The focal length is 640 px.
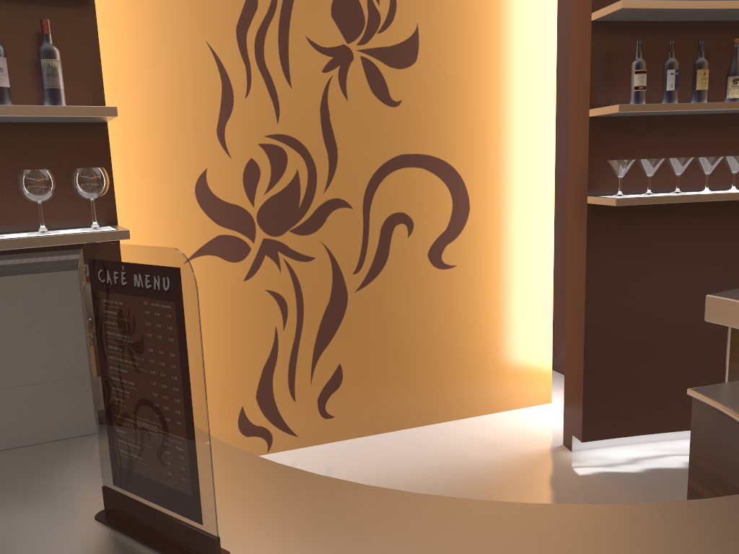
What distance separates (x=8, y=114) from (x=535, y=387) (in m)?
3.35

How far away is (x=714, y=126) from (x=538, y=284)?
4.41 feet

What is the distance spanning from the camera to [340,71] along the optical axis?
3451 mm

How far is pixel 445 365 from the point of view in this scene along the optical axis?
3.94 m

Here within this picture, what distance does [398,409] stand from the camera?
388 centimetres

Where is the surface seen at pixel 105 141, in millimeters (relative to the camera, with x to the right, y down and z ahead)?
(-992, -512, 2408)

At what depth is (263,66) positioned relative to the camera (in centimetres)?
331

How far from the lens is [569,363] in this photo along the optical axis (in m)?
3.49

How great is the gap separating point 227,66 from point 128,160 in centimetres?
69

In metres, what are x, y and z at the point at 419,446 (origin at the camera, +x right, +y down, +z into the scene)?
(0.29, 0.97, 3.68)

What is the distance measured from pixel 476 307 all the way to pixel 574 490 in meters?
1.24

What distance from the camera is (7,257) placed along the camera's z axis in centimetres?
136

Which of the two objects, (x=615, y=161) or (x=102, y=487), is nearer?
(x=102, y=487)

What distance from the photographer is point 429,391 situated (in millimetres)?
3936

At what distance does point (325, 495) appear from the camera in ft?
3.28

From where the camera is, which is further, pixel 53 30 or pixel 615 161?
pixel 615 161

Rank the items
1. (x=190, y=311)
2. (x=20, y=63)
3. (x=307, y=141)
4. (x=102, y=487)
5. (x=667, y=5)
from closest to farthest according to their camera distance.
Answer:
1. (x=190, y=311)
2. (x=102, y=487)
3. (x=20, y=63)
4. (x=667, y=5)
5. (x=307, y=141)

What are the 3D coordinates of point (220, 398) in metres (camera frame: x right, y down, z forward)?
(-0.82, 0.67, 3.51)

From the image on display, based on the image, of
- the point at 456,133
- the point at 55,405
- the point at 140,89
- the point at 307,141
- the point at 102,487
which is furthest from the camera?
the point at 456,133

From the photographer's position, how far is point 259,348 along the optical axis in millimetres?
3536

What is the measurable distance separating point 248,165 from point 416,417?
1.81m

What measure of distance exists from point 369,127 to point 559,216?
182 cm

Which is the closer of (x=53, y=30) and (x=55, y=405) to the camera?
(x=55, y=405)
